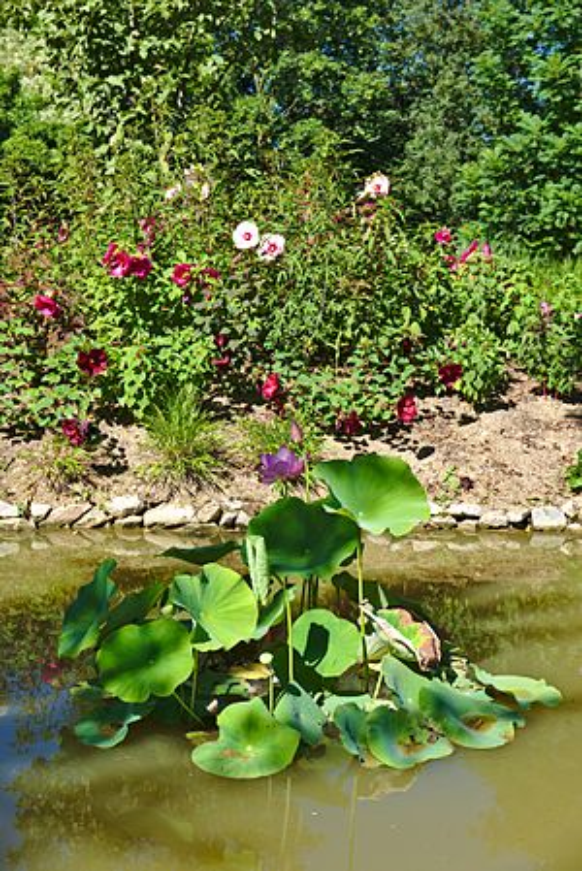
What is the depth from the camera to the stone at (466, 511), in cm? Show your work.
Edges: (447, 511), (482, 511)
Actual size parallel to the image plane ≈ 16.9 cm
Size in pixels = 482 − 447 = 35 px
Focal length ≈ 1090 px
Distance = focal length × actual size ÷ size in pixels = 1090 × 16.9 ÷ 35 = 526.3 cm
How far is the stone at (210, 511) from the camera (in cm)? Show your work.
Edges: (196, 512), (221, 512)
Actual size parallel to the image plane ≈ 12.1 cm
Size in pixels = 221 − 196 = 25 px
Distance = focal length × actual size ÷ size in pixels = 1090 × 12.1 ÷ 25 = 527.6 cm
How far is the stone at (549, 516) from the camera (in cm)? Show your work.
Edges: (530, 518), (567, 518)
Actual size parallel to the image plane ≈ 17.7 cm
Size in pixels = 567 − 530 = 37 px
Distance = focal length × actual size ÷ size in pixels = 1090 × 17.7 ÷ 37 = 521.4 cm
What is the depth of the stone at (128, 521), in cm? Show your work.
Edges: (114, 521), (142, 521)
Actual size parallel to the image plane ≈ 13.6 cm
Size in pixels = 142 − 114 = 28 px
Distance = focal length × actual size ÷ size in pixels = 1090 × 13.6 ÷ 28 = 529.4 cm
